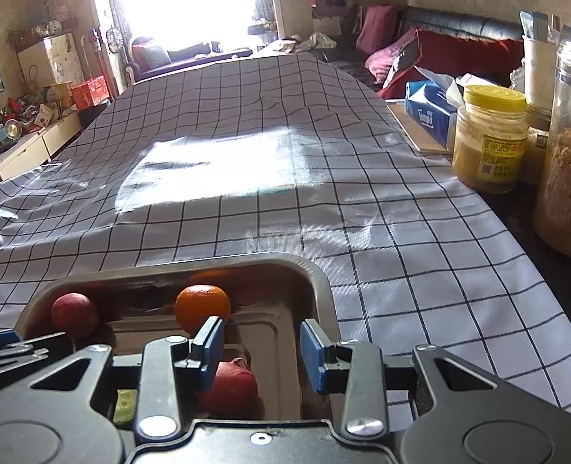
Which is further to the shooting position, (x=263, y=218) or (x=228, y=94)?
(x=228, y=94)

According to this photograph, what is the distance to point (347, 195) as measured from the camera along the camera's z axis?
1.198ft

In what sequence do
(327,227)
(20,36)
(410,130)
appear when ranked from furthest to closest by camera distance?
1. (20,36)
2. (410,130)
3. (327,227)

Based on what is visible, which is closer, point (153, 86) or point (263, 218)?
point (263, 218)

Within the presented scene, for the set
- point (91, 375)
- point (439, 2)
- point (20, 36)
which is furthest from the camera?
point (20, 36)

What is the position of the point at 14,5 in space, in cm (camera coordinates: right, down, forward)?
(-304.3, -264.8, 250.1)

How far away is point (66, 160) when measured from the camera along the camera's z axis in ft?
2.03

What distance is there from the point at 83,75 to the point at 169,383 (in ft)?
15.22

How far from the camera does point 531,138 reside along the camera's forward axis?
1.047 ft

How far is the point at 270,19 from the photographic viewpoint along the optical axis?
12.301ft

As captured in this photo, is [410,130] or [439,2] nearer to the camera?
[410,130]

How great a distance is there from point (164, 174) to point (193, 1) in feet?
14.23

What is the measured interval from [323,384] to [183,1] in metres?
4.73

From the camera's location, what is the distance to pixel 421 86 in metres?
0.51

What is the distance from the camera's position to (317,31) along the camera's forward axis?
3.55m

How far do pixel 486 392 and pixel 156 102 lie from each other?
746 millimetres

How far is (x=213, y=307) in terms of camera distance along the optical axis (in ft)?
0.76

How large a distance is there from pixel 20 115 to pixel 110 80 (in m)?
1.20

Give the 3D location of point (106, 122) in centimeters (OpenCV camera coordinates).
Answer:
(-38.3, -23.9, 66.5)

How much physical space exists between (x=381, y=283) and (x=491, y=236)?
0.416 ft

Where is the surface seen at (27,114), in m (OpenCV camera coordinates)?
(-2.667, -1.256, 2.812)

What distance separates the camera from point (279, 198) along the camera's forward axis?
14.53 inches

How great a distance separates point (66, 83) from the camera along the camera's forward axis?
304.8cm
